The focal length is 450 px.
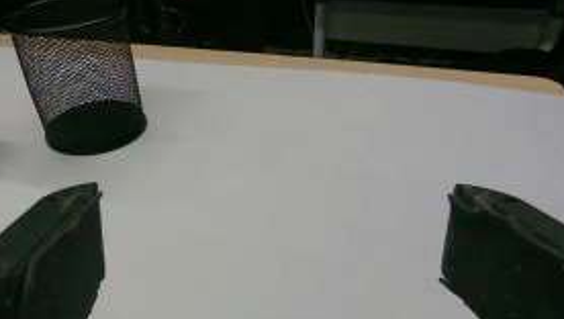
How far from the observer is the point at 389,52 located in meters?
1.938

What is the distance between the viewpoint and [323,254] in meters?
0.249

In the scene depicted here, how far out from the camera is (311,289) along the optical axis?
22.8 centimetres

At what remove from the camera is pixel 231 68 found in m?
0.468

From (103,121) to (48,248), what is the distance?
0.275 metres

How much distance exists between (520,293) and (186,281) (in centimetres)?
18.0

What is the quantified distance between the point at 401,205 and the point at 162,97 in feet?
0.796

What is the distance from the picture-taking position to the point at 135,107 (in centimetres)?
34.4

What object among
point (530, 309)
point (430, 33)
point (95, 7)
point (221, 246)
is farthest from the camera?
point (430, 33)

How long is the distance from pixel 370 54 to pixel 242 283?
183.8 centimetres

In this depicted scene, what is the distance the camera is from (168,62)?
485 millimetres

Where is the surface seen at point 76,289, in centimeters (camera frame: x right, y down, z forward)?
(-3.8, 2.4, 7.7)

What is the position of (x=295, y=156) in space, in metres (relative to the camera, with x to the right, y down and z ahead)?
(0.009, -0.002, 0.332)

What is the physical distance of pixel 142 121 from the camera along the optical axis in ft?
1.164

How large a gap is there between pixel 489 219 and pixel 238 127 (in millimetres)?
292

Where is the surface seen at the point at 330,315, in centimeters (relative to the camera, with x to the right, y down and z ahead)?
(2.3, 7.5, 21.5)

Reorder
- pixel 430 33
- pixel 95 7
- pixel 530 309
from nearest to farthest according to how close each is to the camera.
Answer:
pixel 530 309, pixel 95 7, pixel 430 33

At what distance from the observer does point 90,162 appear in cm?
32.0

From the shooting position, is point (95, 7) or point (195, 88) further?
point (195, 88)

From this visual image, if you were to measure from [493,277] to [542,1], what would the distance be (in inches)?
74.05

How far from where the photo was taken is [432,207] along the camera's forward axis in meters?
0.286

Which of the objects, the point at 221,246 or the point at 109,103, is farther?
the point at 109,103
